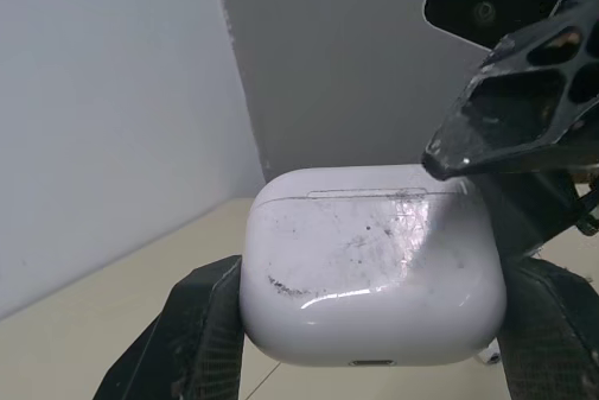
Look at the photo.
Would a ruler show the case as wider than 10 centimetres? No
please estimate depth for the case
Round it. 8 centimetres
